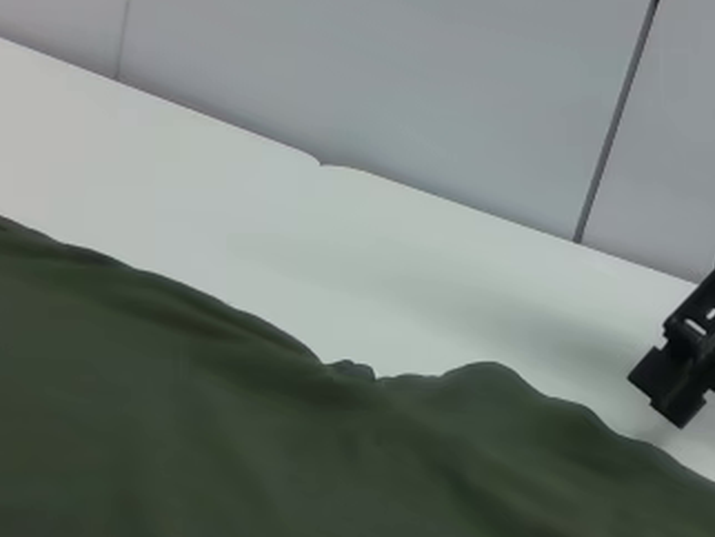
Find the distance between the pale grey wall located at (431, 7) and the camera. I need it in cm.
94.9 centimetres
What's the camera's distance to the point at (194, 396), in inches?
22.0 inches
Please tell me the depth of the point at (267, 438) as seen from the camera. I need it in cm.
53.8 centimetres
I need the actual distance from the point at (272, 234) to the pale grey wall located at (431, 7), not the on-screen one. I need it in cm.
24.0 centimetres
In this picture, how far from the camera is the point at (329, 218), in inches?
33.7 inches
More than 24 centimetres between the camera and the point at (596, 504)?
yes
